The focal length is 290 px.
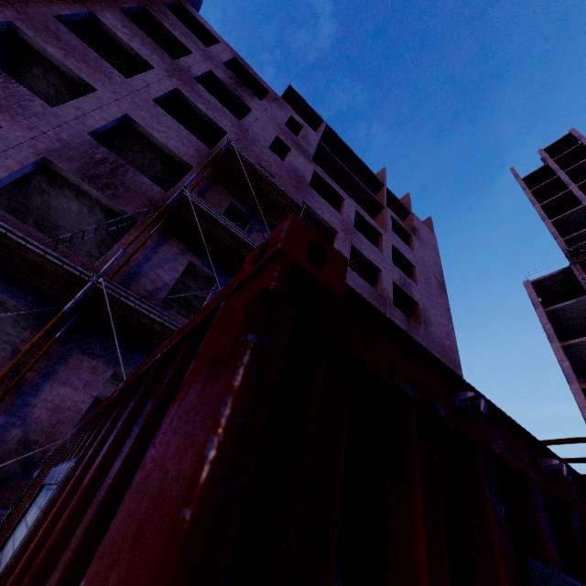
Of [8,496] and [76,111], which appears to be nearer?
[8,496]

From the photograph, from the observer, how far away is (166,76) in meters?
13.6

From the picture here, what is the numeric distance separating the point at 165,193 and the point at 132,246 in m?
2.78

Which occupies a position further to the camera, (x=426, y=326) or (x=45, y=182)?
(x=426, y=326)

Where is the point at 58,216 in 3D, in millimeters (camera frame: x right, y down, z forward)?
(-8704, -2834, 10859)

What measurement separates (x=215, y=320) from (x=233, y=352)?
0.65 ft

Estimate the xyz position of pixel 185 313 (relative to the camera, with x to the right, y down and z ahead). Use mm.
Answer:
(-5063, 970, 13789)

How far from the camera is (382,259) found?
19.8 meters

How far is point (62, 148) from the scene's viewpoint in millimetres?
8898

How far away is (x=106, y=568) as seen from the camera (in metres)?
0.29

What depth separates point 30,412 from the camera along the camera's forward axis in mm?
5996

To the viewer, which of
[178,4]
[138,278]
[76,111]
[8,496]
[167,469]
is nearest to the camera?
[167,469]

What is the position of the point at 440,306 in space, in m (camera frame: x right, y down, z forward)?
(11.54, 1.04, 22.86)

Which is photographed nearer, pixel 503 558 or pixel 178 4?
pixel 503 558

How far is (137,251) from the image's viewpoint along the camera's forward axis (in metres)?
8.75

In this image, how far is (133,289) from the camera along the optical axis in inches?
330

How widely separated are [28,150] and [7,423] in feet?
23.8

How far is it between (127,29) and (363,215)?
16043 millimetres

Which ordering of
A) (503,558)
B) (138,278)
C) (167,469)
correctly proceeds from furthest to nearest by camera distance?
(138,278), (503,558), (167,469)

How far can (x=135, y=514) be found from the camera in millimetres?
312

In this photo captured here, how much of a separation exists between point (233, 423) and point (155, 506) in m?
0.11

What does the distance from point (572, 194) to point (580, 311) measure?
20944 millimetres

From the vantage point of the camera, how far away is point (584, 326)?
28.6 meters
